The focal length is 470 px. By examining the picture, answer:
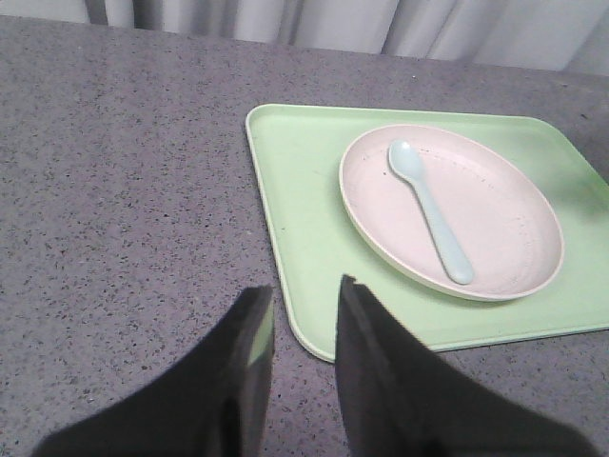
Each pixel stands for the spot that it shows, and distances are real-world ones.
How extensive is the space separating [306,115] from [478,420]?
0.430 m

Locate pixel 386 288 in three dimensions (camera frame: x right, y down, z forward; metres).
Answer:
(0.062, 0.061, 0.353)

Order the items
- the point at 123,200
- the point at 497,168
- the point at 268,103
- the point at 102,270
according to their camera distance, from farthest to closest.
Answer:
the point at 268,103 > the point at 497,168 > the point at 123,200 > the point at 102,270

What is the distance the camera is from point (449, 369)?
0.077m

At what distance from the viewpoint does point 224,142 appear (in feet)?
1.398

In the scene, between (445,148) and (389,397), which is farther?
(445,148)

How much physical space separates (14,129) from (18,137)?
1.0 cm

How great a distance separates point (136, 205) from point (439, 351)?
0.245 meters

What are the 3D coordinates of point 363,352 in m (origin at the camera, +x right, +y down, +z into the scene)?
(0.011, 0.028, 0.091)

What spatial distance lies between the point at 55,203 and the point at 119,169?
55mm

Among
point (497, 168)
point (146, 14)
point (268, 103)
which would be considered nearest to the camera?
point (497, 168)

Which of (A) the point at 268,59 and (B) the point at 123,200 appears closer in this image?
(B) the point at 123,200

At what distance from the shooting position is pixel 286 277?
338 millimetres

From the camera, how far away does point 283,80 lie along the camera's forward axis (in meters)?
0.521

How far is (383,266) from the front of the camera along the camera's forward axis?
0.366 m

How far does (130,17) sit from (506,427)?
56.5 cm

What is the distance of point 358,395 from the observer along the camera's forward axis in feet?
0.308

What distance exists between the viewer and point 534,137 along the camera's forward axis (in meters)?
0.554

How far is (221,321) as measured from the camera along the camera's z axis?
0.316 feet

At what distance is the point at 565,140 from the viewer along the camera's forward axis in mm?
545

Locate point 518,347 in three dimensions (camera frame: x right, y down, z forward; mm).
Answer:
(157, 103, 346)

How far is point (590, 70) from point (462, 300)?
0.569m

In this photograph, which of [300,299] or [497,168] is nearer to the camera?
[300,299]
